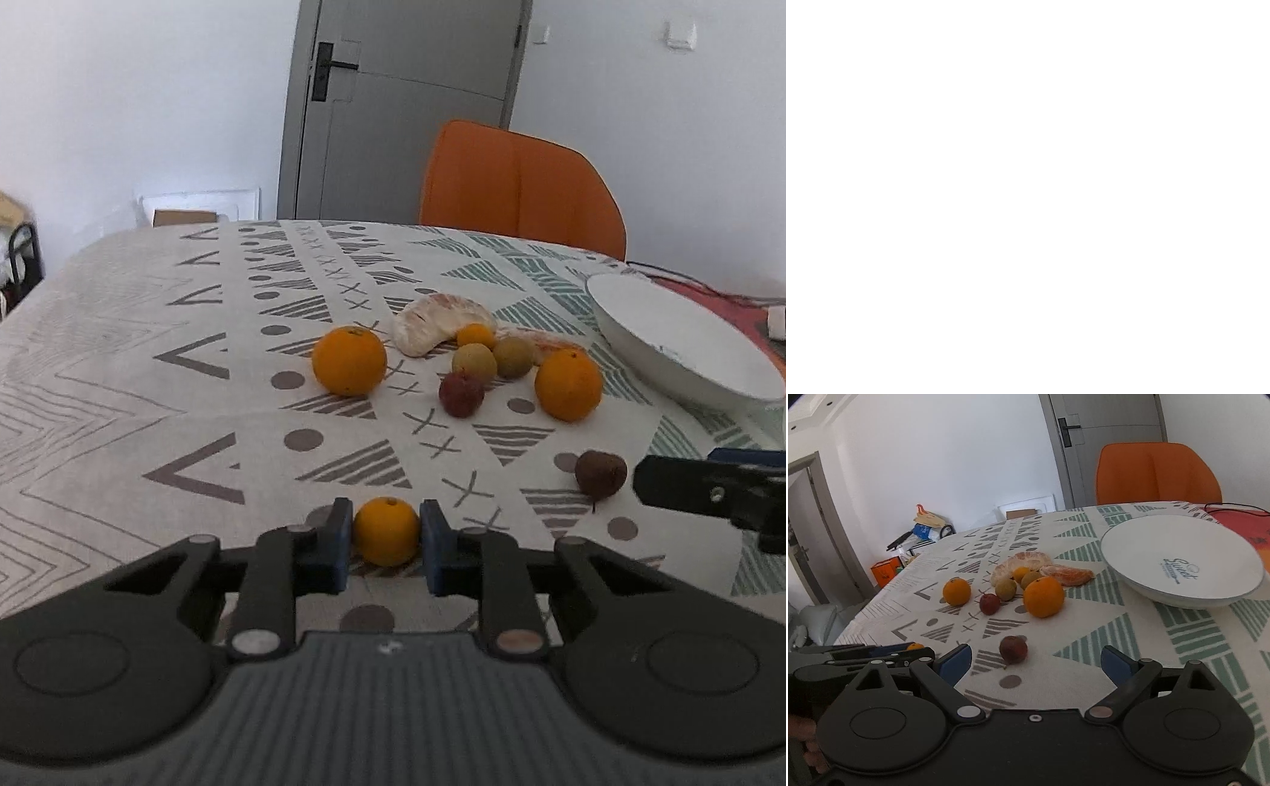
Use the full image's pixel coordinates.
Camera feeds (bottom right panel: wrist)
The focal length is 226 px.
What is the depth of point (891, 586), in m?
0.41
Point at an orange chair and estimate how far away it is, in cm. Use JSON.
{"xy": [1157, 474], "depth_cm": 63.1}
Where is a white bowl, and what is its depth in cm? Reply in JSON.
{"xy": [1180, 563], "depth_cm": 24.0}
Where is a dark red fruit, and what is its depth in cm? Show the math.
Position in the image: (1013, 649)
Endpoints: (1011, 635), (1015, 664)
Size in pixels = √((1015 - 1011)² + (664 - 635)²) = 29 px
Real size ≈ 2.5 cm
Depth = focal length · real size / size in pixels = 226 · 2.5 / 29 = 19.5 cm
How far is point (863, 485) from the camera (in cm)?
165.2
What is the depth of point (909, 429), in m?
1.33
